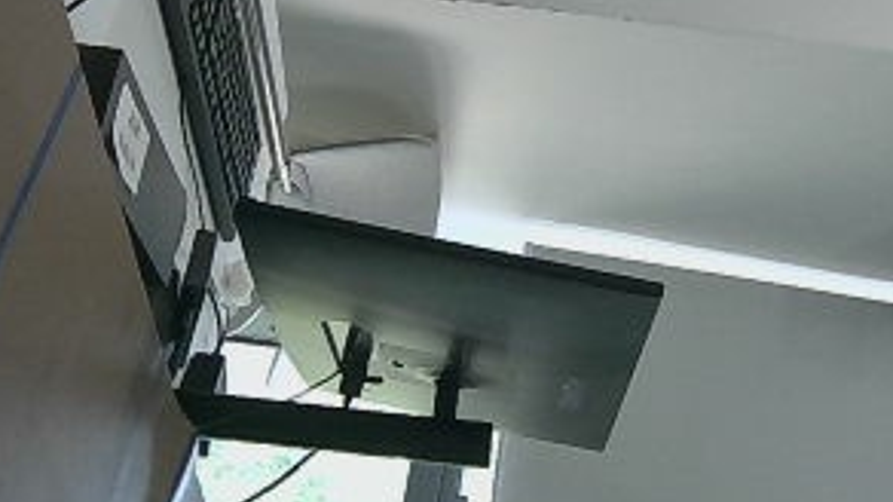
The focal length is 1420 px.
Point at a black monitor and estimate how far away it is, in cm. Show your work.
Position in the image: (451, 335)
Edge pixels: (275, 325), (623, 396)
Size in the image = √((623 - 275)² + (396 - 325)²) = 355 px
Physical size ≈ 30.8 cm
Depth = focal length · physical size / size in the image = 1420 · 30.8 / 355 = 123.2 cm
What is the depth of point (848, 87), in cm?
241.4
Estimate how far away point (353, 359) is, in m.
1.273
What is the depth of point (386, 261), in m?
1.049
